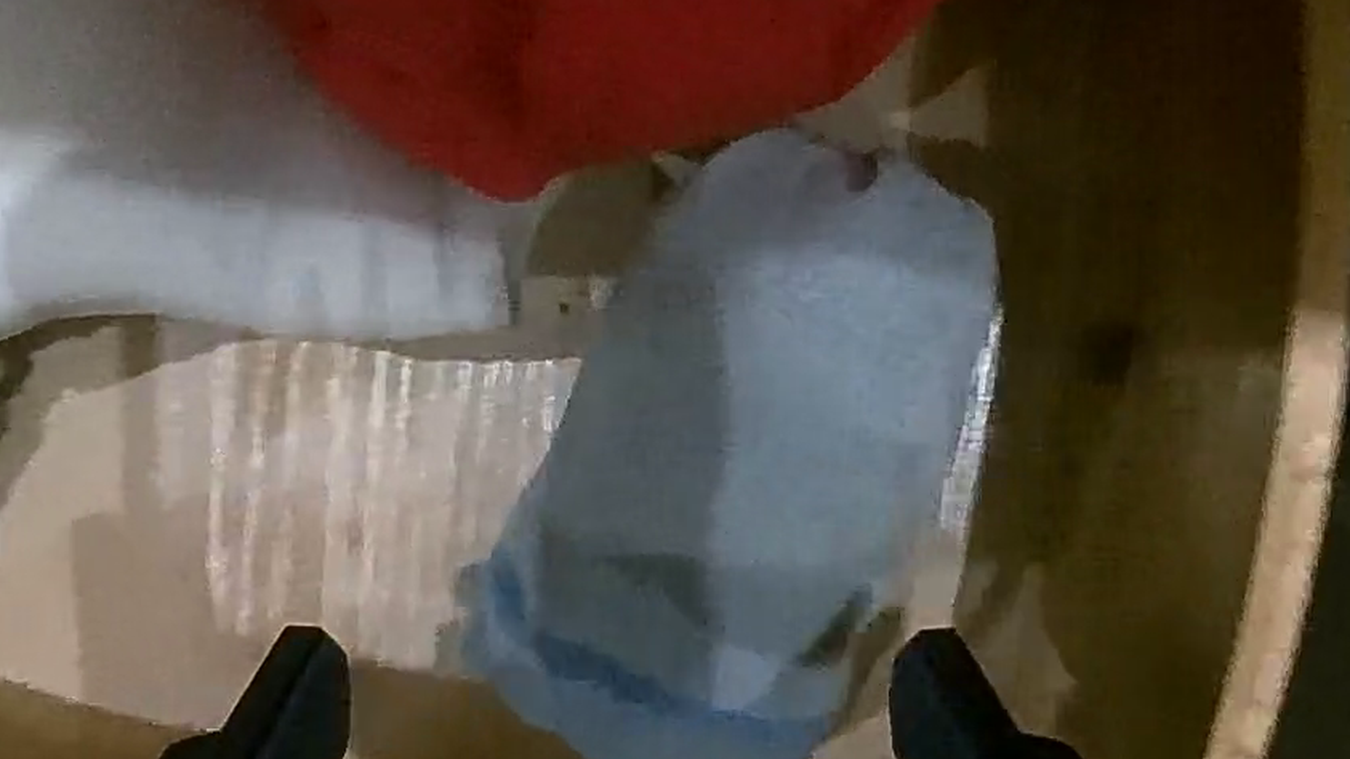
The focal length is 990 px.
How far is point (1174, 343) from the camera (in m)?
0.13
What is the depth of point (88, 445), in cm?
18.1
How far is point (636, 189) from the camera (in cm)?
17.5
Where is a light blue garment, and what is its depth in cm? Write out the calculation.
Location: (734, 489)
Edge pixels: (578, 380), (907, 553)
Span in pixels = sqrt((907 - 578)**2 + (553 - 380)**2) = 372 px
Actual span ~ 5.4 cm
Depth = focal length * actual span / span in pixels = 990 * 5.4 / 372 = 14.4 cm
